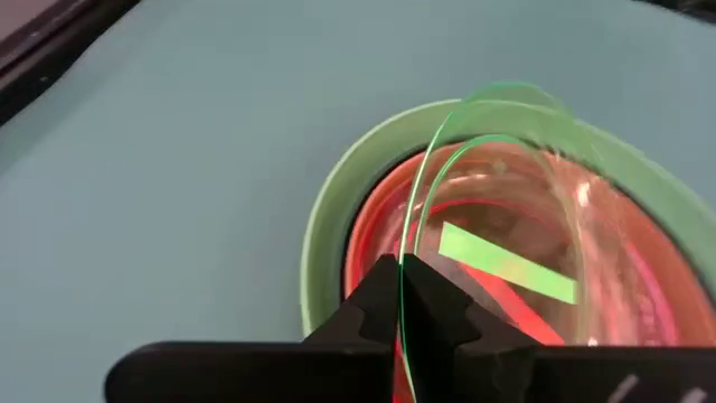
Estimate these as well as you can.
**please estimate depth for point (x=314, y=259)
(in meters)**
approx. 0.181 meters

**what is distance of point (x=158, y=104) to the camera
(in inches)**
approx. 10.1 inches

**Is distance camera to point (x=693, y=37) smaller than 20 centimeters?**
no

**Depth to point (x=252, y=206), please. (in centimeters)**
approx. 22.6 centimeters

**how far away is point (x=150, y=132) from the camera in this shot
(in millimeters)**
approx. 244 millimeters

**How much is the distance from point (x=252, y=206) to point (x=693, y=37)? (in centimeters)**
approx. 52.6 centimeters

